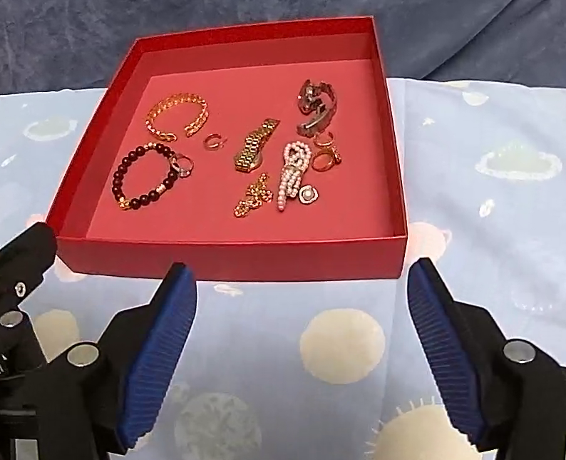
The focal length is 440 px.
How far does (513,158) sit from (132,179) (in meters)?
0.310

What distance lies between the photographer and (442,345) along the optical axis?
97mm

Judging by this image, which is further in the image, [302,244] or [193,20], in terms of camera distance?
[193,20]

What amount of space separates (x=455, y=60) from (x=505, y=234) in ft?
1.932

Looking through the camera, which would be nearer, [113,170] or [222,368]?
[222,368]

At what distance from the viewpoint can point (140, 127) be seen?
39.1 centimetres

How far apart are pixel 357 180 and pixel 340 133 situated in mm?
52

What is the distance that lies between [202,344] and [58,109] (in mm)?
326

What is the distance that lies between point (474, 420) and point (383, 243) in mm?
170

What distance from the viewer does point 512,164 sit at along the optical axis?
30.1 cm

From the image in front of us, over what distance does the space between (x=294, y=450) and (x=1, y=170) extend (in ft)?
1.259

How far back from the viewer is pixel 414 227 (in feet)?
0.957

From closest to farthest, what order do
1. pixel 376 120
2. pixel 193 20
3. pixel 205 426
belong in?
pixel 205 426 < pixel 376 120 < pixel 193 20

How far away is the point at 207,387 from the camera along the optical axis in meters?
0.253

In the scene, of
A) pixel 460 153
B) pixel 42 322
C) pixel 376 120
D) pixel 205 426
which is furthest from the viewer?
pixel 376 120

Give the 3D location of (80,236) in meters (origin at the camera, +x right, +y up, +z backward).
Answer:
(-0.157, -0.010, -0.318)

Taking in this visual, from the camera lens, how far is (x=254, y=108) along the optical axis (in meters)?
0.383

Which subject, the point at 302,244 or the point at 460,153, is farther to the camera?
the point at 460,153

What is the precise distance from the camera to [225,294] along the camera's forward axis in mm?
287

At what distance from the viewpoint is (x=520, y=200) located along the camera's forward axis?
0.930 feet

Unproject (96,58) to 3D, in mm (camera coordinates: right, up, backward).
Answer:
(-444, 385, -908)

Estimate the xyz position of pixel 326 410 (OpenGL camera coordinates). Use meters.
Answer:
(0.024, -0.104, -0.237)

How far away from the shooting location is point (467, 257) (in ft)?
0.891
